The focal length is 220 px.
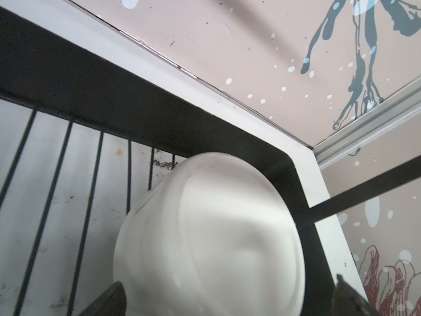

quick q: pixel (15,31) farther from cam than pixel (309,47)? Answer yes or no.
no

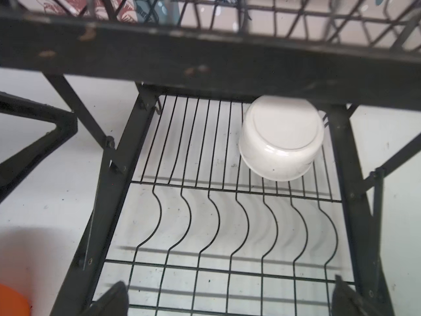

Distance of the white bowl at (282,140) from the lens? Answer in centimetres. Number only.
25.4

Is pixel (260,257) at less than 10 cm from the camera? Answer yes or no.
no

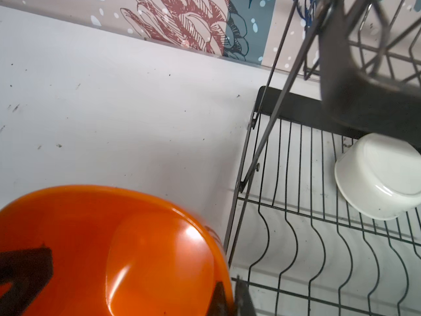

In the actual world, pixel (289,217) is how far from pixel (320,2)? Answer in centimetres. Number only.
25.0

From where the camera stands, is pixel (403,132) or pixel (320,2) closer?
pixel (403,132)

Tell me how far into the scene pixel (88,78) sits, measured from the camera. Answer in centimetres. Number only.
40.7

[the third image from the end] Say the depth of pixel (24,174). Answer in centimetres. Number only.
14.0

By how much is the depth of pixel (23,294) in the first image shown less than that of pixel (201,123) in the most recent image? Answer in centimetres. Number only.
25.8

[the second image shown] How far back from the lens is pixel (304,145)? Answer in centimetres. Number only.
24.8

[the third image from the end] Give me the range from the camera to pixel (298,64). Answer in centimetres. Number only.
34.8

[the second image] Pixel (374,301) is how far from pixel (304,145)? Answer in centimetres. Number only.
15.6

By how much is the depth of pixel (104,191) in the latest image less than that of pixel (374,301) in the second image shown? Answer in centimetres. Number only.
8.5

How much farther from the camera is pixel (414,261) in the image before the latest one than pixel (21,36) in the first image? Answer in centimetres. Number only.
12.5

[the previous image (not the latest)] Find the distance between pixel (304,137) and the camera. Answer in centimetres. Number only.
25.3

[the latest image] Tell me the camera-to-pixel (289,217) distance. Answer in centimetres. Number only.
29.3

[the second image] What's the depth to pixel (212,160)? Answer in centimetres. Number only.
32.2

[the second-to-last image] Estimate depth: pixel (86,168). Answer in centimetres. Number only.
33.2

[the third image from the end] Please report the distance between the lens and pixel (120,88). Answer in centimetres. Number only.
14.6

